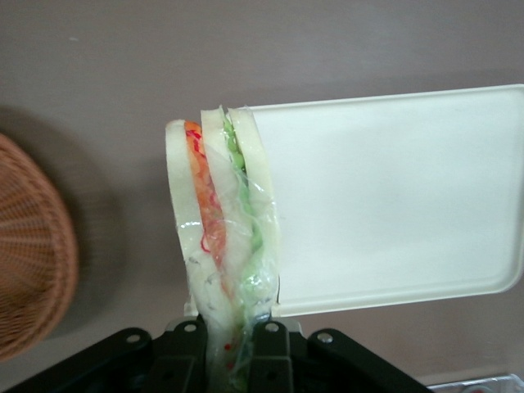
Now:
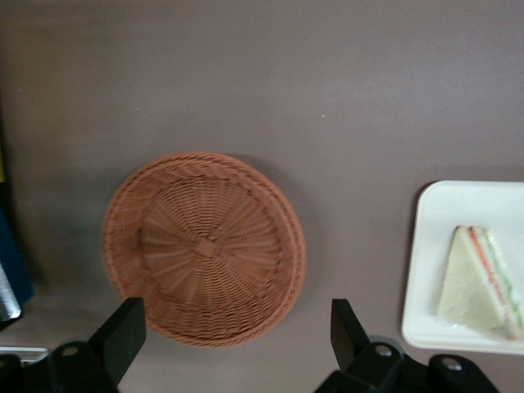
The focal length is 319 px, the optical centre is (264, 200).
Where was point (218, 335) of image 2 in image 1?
out of view
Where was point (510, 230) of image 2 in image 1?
[333, 164]
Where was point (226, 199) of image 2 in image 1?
out of view
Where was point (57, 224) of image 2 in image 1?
out of view
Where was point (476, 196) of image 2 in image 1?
[285, 126]
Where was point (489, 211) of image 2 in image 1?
[304, 143]
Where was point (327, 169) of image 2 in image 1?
[96, 112]
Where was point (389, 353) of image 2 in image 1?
on the gripper
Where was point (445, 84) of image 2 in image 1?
out of view
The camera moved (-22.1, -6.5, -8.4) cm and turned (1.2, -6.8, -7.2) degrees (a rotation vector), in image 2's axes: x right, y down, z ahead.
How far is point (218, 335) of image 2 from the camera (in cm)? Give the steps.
Same point in image 1: out of view, so can't triangulate
Depth ~ 48.2 cm
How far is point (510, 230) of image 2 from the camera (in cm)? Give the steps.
Same point in image 1: (333, 164)
Lens distortion: small
Corrected for the turn = (333, 164) rotated by (-1.2, 6.8, 7.2) degrees = (377, 181)
Disparity in x = 377 - 510 = -133 px
Pixels from centre = 377 - 264 = 113 px
Depth = (focal length * move right - pixels from centre * move ahead) / disparity = (319 * (-22.1) - 113 * (-8.4)) / (-133) = (-7049.9 - (-949.2)) / (-133) = -6100.7 / (-133) = 45.9 cm
